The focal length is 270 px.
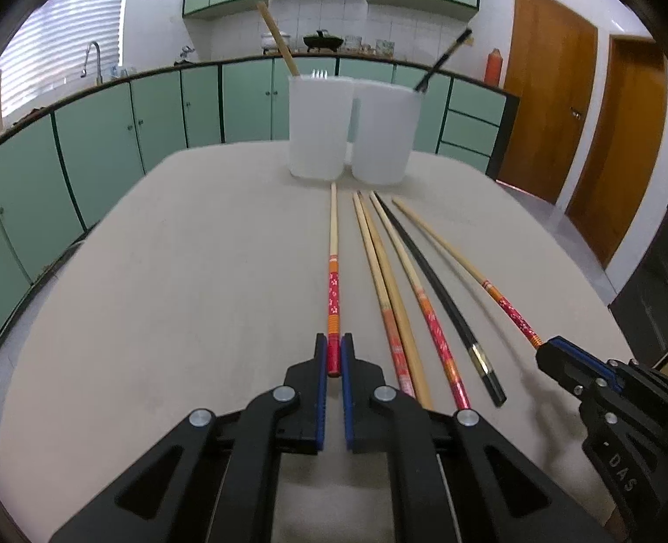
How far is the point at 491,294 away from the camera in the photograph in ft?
0.54

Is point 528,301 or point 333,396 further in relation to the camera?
point 528,301

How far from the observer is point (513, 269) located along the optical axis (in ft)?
0.69

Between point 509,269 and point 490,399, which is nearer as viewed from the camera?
point 490,399

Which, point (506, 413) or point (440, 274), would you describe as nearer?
point (506, 413)

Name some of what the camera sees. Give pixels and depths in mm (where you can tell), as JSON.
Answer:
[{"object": "black chopstick", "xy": [441, 297], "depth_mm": 174}, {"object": "beige table", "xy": [179, 297], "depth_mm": 158}, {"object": "wooden chopstick", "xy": [277, 36]}]

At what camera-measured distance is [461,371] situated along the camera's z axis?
134 millimetres

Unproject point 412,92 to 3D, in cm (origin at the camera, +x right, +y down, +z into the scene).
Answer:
(8.2, -18.8, 22.8)

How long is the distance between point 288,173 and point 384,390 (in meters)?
0.30

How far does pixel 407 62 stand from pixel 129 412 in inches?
73.97

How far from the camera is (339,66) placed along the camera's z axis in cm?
137.6

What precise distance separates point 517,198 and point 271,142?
85.43 inches

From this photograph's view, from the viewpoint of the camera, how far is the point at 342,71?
1399mm

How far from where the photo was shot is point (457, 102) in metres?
1.32

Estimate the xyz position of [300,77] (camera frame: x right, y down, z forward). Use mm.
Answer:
(-33, -197, 219)

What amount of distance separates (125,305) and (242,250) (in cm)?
10.1

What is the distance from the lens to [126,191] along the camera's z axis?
114.5 cm

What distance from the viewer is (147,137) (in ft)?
3.79
